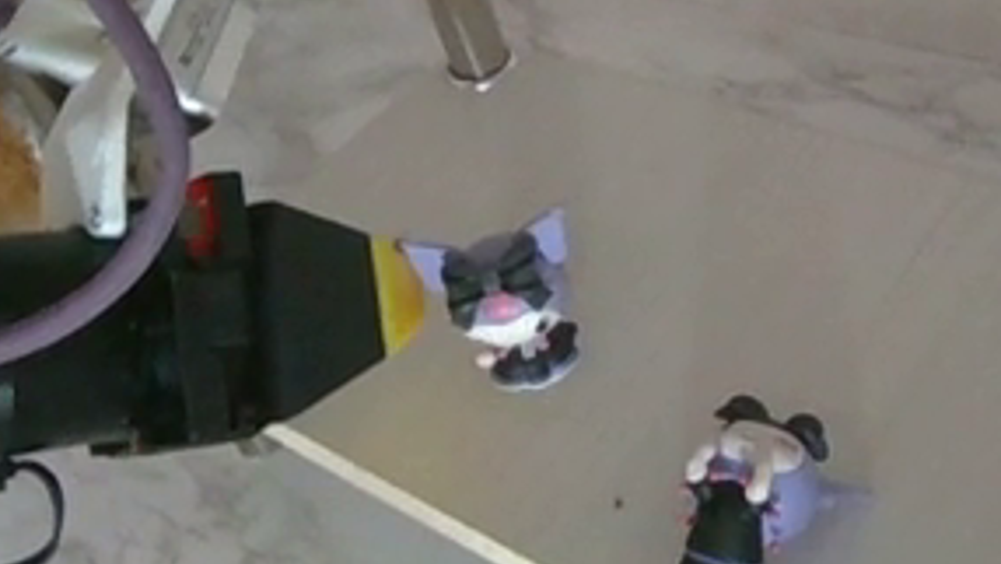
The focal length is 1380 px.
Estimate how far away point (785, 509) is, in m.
0.365
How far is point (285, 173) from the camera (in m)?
0.662
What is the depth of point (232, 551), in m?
0.497
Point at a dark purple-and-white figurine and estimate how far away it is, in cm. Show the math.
Location: (754, 485)
Opposite edges: (687, 476), (791, 540)
Span in pixels = √((791 - 687)² + (540 - 476)²) = 122 px
Real span ≈ 3.3 cm
Depth = focal length · real span / span in pixels = 1380 · 3.3 / 122 = 37.3 cm
